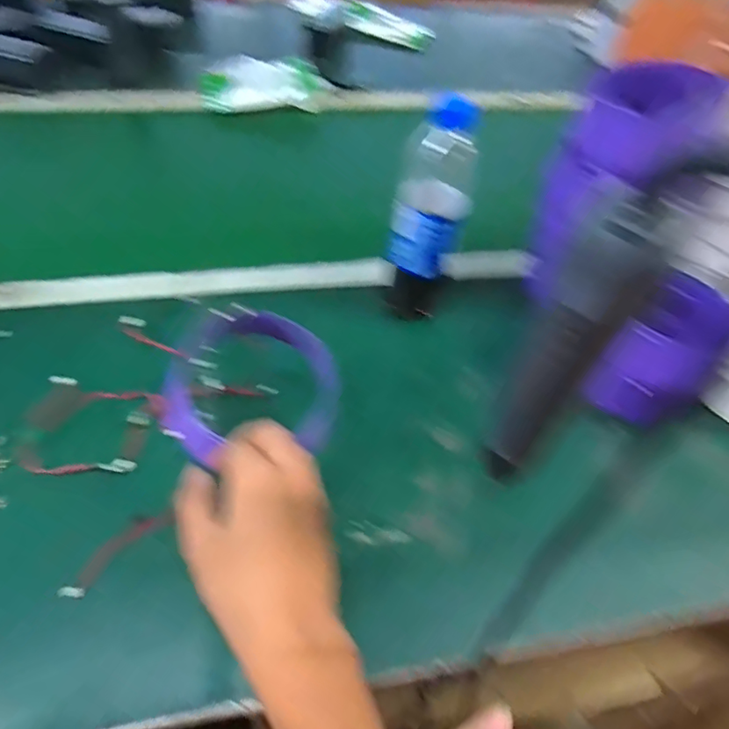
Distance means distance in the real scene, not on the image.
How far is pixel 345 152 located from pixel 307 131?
0.249 ft

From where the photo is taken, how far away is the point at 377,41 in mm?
1046

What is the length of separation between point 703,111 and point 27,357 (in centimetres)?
69.5

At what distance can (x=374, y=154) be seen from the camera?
0.955 meters

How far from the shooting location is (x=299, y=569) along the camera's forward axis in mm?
303

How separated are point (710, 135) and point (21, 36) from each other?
3.189 ft

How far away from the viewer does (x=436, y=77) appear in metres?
1.046

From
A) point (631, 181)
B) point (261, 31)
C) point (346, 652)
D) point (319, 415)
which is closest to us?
point (346, 652)

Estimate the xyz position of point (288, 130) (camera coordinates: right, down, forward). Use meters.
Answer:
(-0.130, -0.399, 0.910)

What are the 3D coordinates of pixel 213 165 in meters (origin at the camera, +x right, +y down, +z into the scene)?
(-0.260, -0.344, 0.924)

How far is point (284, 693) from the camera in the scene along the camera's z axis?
0.923 ft

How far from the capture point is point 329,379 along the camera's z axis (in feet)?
1.442

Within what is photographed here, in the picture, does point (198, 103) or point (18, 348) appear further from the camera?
point (198, 103)

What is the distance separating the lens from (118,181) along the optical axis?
0.879 meters

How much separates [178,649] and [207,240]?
0.777 m

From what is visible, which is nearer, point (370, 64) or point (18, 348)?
point (18, 348)

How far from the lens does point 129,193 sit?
2.954 feet

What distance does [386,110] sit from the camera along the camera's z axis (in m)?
0.905

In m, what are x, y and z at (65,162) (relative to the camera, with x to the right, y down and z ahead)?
(-0.465, -0.314, 0.831)

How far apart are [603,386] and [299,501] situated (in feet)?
1.275

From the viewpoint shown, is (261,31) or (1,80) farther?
(261,31)

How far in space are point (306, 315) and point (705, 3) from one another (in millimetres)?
938

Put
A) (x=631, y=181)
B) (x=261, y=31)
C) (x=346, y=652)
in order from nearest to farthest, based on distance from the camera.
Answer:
(x=346, y=652) < (x=631, y=181) < (x=261, y=31)
